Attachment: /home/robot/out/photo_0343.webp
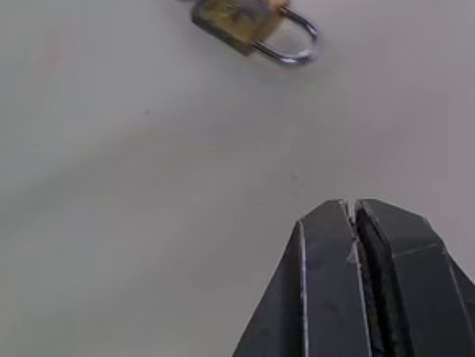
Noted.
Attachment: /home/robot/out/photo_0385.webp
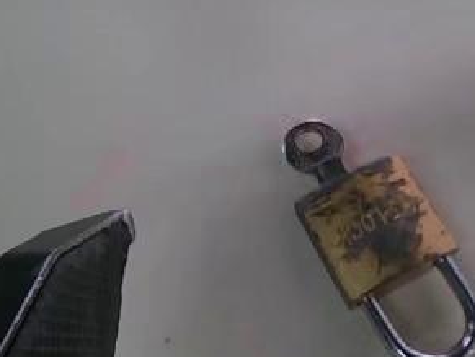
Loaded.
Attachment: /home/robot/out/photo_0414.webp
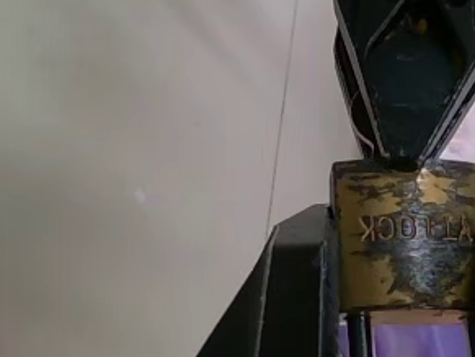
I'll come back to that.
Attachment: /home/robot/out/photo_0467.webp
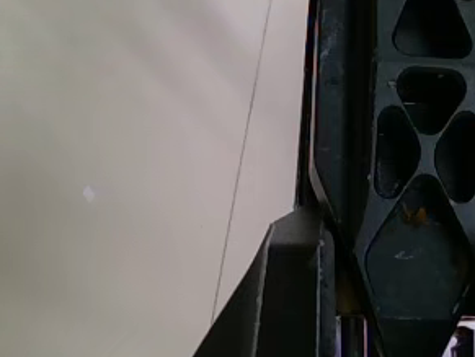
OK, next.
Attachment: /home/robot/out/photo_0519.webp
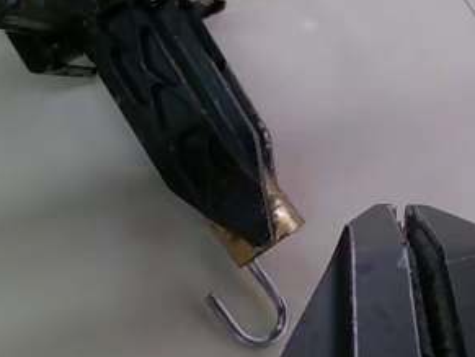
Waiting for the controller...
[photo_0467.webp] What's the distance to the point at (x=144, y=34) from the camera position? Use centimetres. 31.1
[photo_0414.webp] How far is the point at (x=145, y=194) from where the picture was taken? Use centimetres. 26.7
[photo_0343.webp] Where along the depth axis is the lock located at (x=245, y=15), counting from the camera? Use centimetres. 21.0
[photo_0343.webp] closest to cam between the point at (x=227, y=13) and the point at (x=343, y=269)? point at (x=343, y=269)
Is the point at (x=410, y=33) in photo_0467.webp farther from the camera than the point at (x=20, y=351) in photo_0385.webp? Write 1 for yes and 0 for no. 1
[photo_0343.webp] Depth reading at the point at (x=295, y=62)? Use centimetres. 20.5
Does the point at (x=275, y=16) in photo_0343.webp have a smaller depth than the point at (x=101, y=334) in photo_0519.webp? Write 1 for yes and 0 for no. 0
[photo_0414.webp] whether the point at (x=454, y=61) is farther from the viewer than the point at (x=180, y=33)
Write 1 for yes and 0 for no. 0
